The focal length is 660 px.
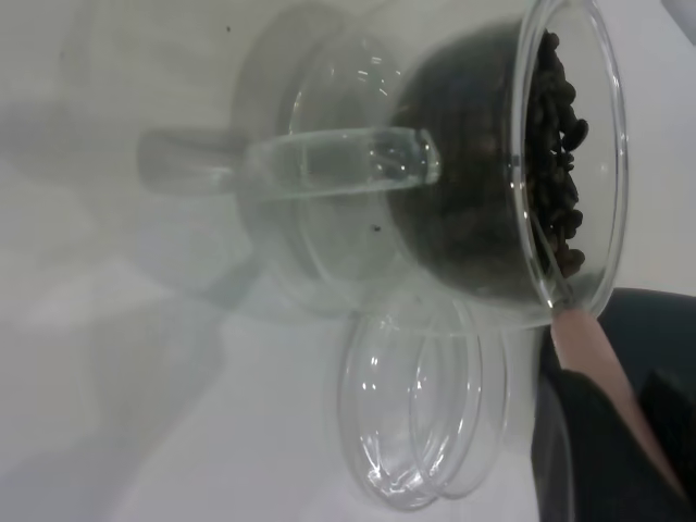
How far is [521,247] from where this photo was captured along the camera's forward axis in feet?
0.51

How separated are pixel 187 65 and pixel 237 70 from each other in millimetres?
17

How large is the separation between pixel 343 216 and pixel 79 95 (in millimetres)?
94

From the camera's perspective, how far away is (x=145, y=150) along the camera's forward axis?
0.17 metres

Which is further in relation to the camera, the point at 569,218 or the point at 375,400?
the point at 375,400

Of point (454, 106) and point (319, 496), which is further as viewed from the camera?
point (319, 496)

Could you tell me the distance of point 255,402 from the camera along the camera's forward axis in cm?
19.5

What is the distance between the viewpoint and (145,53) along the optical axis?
0.541ft

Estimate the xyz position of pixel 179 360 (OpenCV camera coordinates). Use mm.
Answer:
(-46, 24, 174)

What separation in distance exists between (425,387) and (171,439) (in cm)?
12.3

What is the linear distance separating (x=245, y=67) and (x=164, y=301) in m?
0.07

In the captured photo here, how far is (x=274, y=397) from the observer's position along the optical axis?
20.2cm

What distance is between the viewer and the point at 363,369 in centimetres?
23.5

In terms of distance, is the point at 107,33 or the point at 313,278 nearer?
the point at 107,33

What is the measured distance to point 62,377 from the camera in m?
0.15

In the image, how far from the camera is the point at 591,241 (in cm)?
20.8

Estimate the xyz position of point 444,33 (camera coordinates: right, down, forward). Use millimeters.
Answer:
(37, -98, 277)

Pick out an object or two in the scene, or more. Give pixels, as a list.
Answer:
- handle (592,364)
